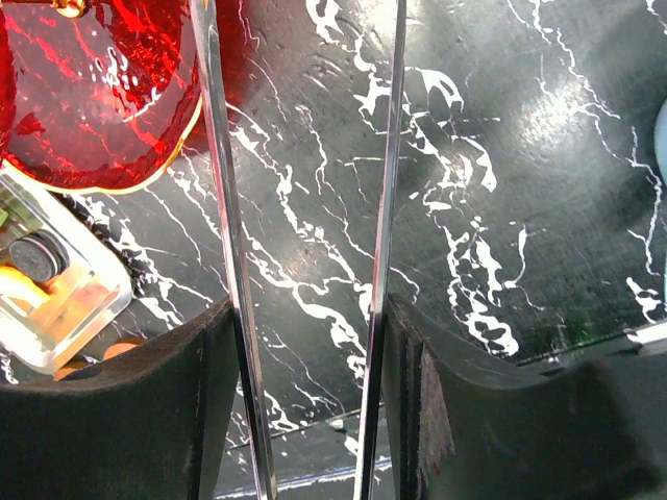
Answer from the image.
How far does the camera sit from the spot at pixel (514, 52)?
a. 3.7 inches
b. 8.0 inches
b
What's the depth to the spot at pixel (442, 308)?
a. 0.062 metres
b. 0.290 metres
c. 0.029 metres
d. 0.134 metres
b
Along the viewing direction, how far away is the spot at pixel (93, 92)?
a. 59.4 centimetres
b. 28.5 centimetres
b
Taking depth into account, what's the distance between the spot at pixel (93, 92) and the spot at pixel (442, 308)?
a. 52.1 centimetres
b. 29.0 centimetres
b
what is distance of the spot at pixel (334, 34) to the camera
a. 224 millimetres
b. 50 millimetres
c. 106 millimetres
a
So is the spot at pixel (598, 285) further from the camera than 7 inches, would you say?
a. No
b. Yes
b
